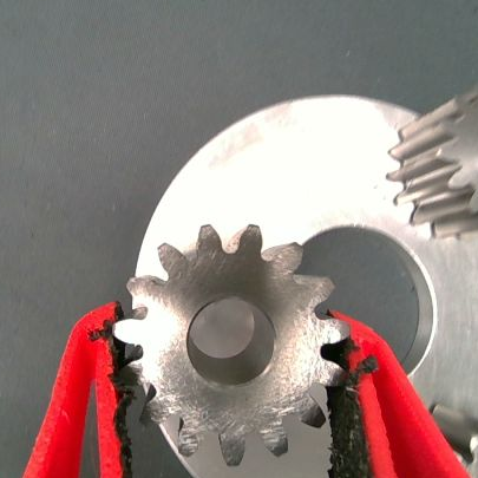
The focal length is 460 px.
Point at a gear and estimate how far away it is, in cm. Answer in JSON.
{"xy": [231, 397], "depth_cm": 7.8}
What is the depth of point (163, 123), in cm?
14.7
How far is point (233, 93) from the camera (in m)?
0.151
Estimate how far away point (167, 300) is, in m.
0.081
